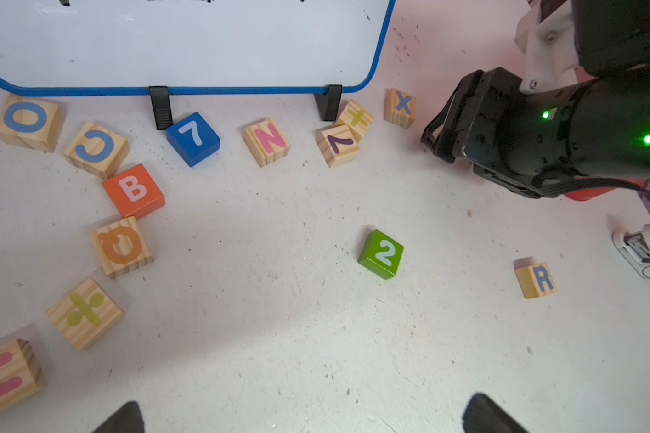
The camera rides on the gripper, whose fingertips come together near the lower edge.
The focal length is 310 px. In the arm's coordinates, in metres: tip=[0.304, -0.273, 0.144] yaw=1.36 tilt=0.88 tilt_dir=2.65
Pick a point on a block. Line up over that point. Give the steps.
Block: at (1, 379)
Where the gripper would land: (231, 393)
Error right in the image ≈ -0.126 m
Error up in the image ≈ 0.011 m
Image right, in the arm's axes = (cos(yaw), sin(yaw)) = (cos(1.36), sin(1.36)) = (0.209, 0.978)
Image up, in the arm's axes = (-sin(yaw), cos(yaw)) = (-0.978, 0.209)
Move = error right * image right + error up * image up = -0.126 * (0.209, 0.978) + 0.011 * (-0.978, 0.209) = (-0.037, -0.121) m
Target = tip + move = (0.304, -0.273) + (-0.037, -0.121) = (0.267, -0.394) m
Distance to move = sqrt((-0.037)^2 + (-0.121)^2) = 0.127 m
Lined up already (within 0.02 m)? 0.127 >= 0.02, so no
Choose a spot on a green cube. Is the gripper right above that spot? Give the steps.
Green cube: at (380, 255)
Where the gripper would land: (231, 393)
Error right in the image ≈ 0.115 m
Error up in the image ≈ 0.098 m
Image right, in the arm's axes = (cos(yaw), sin(yaw)) = (cos(1.36), sin(1.36)) = (0.209, 0.978)
Image up, in the arm's axes = (-sin(yaw), cos(yaw)) = (-0.978, 0.209)
Move = error right * image right + error up * image up = 0.115 * (0.209, 0.978) + 0.098 * (-0.978, 0.209) = (-0.072, 0.133) m
Target = tip + move = (0.304, -0.273) + (-0.072, 0.133) = (0.232, -0.140) m
Distance to move = sqrt((-0.072)^2 + 0.133^2) = 0.151 m
Lined up (within 0.02 m)? 0.151 >= 0.02, so no
